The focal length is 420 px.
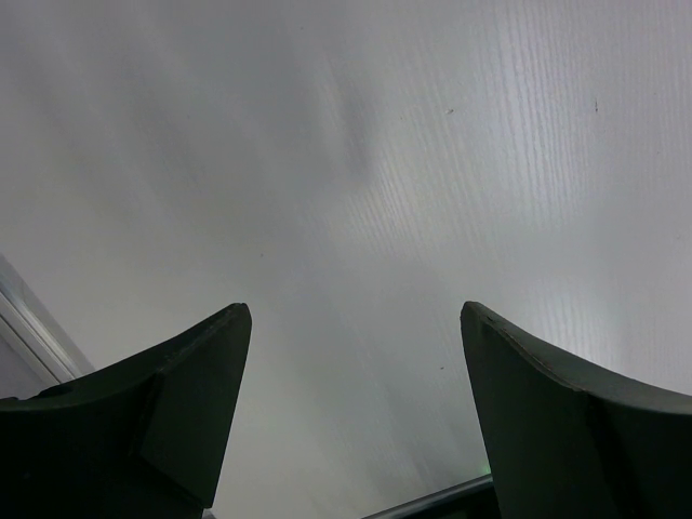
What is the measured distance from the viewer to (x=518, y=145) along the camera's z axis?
24.5 centimetres

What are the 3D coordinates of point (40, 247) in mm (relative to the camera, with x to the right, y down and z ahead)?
(-178, -8, 239)

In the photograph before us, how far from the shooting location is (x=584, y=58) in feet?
0.750

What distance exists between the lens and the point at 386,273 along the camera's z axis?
270 mm

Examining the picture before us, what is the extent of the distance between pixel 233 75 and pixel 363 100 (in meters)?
0.068

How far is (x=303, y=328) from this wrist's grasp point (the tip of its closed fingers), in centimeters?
13.8

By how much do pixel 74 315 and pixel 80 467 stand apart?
239mm

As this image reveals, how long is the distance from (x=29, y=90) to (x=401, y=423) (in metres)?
0.312

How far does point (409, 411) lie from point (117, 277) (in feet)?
0.735

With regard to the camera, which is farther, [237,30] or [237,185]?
[237,185]

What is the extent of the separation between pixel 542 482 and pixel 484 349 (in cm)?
4.1

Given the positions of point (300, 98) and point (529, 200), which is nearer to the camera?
point (300, 98)

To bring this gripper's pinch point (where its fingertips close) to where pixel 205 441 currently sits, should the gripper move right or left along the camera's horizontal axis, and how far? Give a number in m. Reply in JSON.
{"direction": "left", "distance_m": 0.038}

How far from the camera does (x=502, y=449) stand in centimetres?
10.7

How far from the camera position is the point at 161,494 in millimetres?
83

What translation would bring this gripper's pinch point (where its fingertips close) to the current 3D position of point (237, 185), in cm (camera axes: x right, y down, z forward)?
(-6.5, -6.1, 8.8)

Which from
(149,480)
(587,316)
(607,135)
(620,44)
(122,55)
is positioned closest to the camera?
(149,480)

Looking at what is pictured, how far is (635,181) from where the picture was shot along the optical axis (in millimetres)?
262

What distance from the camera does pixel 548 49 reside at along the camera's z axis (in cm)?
22.4

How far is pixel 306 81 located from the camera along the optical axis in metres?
0.218

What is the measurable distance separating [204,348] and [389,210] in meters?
0.167

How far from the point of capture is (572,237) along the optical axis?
274 millimetres

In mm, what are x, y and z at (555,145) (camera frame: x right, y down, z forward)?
(120, -68, 247)

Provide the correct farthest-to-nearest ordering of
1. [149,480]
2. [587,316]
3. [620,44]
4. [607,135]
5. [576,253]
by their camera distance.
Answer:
[587,316], [576,253], [607,135], [620,44], [149,480]

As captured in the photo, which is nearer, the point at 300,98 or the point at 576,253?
the point at 300,98

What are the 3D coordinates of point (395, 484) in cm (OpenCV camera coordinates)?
(3.7, 19.0, 35.5)

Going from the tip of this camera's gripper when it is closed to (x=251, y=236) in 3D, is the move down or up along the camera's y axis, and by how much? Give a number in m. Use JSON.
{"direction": "up", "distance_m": 0.033}
